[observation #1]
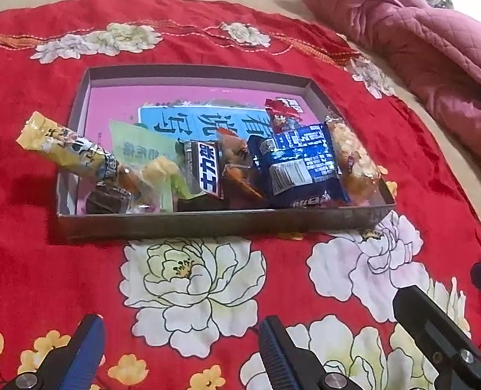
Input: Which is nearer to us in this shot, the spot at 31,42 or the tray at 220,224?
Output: the tray at 220,224
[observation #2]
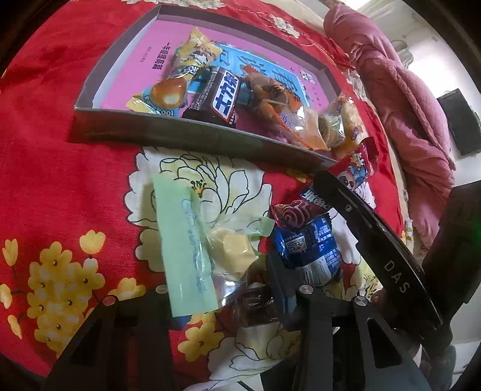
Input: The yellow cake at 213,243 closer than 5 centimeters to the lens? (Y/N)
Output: N
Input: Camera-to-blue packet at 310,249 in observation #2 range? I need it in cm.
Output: 13.1 centimeters
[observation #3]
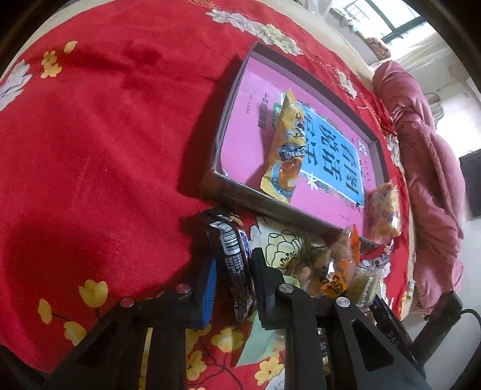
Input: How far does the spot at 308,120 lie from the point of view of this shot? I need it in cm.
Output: 21.2 centimeters
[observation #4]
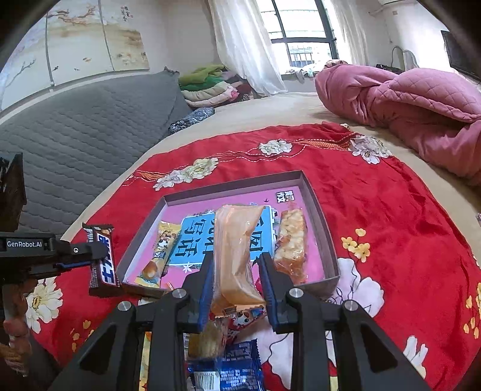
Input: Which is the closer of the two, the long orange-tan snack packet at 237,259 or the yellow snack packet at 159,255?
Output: the long orange-tan snack packet
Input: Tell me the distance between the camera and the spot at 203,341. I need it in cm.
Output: 12.4 centimeters
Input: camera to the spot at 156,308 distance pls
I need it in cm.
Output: 6.6 centimeters
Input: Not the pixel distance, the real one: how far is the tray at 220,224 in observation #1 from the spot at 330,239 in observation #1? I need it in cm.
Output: 10.7 centimeters
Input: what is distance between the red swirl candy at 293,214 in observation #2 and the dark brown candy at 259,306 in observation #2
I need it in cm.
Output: 7.6 centimeters
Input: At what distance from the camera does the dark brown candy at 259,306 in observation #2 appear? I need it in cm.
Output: 10.0 centimeters
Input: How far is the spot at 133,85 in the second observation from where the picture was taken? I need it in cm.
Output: 11.3 centimeters
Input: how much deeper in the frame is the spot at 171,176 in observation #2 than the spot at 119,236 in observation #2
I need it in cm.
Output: 2.3 centimeters
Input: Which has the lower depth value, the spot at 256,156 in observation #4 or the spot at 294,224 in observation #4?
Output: the spot at 294,224 in observation #4
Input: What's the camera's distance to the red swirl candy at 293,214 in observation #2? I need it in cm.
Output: 14.2 centimeters
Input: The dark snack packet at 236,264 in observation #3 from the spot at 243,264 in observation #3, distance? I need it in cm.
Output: 0.4 centimeters
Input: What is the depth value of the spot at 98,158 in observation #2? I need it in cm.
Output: 9.3 centimeters
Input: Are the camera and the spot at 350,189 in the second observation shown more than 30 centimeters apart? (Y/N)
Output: N
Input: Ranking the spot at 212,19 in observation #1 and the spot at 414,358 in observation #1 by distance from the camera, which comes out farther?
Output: the spot at 212,19 in observation #1
